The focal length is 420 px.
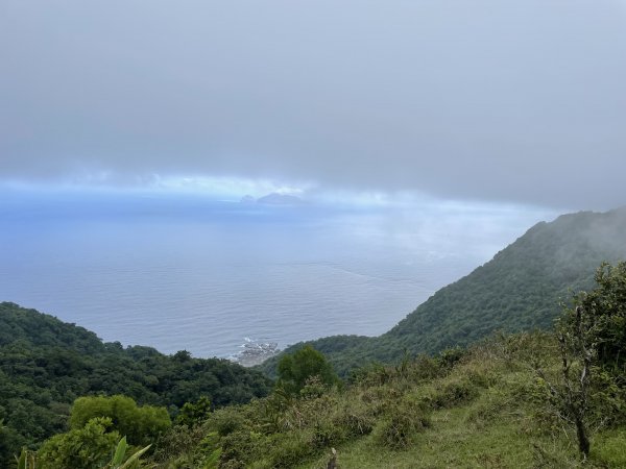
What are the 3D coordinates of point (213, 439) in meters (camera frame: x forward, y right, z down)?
(8.58, -2.02, 4.17)

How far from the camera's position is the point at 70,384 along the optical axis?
104ft

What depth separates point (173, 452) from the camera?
29.8 ft

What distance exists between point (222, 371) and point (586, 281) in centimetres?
4092

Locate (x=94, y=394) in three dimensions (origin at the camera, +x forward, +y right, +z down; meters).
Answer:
(29.81, -15.43, 11.31)

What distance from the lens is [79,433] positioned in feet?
25.4

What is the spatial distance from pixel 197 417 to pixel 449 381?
32.5ft

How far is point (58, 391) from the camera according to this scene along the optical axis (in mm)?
30828

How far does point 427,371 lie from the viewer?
1102 centimetres

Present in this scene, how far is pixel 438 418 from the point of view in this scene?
7.60 metres

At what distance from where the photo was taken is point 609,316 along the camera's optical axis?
19.5 ft

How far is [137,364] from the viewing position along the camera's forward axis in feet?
122

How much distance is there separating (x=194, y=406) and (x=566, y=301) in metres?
13.4

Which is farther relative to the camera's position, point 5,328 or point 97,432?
point 5,328

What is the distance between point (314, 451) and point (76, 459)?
420 cm

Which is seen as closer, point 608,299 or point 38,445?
point 608,299

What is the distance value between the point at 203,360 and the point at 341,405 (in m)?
33.2

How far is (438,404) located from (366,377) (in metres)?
3.68

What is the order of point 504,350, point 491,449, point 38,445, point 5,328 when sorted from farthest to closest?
1. point 5,328
2. point 38,445
3. point 504,350
4. point 491,449

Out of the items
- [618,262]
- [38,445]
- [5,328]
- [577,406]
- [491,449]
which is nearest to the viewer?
[577,406]

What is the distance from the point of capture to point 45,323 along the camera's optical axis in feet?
165

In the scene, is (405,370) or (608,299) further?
(405,370)

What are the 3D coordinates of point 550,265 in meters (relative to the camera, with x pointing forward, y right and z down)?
(60.31, 33.90, 4.40)
